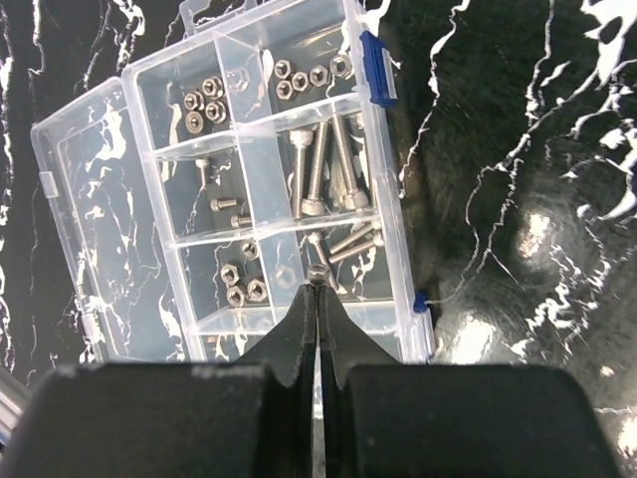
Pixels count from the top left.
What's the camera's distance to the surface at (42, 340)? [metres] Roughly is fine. About 0.37 metres.
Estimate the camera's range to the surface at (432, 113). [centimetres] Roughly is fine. That's 18 centimetres.
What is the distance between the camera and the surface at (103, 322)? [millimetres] 322 millimetres, roughly.
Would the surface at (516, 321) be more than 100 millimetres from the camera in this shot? Yes.
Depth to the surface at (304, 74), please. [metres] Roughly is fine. The camera is 0.20 metres from the surface at (304, 74).
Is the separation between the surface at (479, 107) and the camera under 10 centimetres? No.
